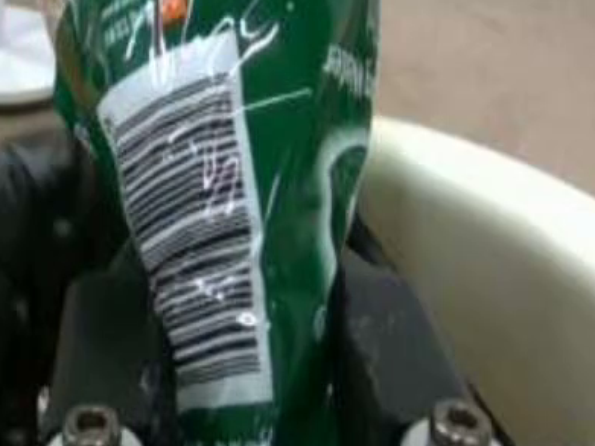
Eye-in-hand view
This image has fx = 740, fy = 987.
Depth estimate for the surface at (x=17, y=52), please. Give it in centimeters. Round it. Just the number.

120

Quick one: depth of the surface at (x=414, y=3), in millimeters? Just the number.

2033

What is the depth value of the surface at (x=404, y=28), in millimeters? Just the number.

1867

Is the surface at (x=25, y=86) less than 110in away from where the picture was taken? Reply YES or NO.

YES.

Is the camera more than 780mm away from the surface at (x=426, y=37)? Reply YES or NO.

YES.

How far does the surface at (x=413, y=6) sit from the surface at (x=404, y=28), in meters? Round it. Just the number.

0.16

